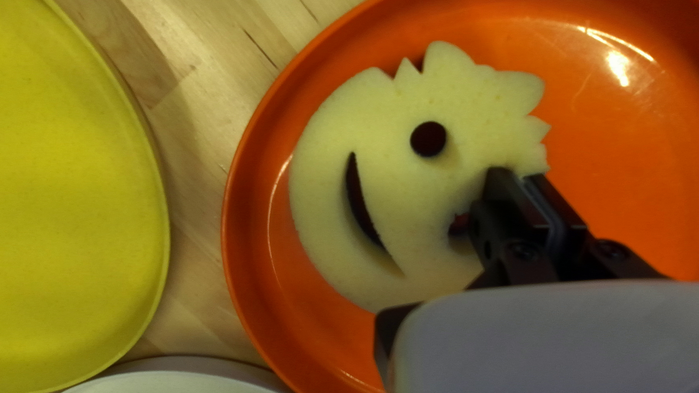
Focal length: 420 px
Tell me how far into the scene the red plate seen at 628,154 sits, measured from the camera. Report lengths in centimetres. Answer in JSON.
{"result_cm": 19.2}
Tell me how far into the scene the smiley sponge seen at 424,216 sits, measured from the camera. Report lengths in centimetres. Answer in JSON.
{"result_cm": 16.1}
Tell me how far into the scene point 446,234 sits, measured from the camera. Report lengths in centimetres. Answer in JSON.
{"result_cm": 16.2}
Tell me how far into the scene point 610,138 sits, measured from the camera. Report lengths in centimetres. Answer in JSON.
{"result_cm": 19.0}
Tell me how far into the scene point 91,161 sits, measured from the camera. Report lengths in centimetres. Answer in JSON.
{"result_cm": 20.3}
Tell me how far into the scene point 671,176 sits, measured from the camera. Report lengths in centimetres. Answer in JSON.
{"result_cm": 19.5}
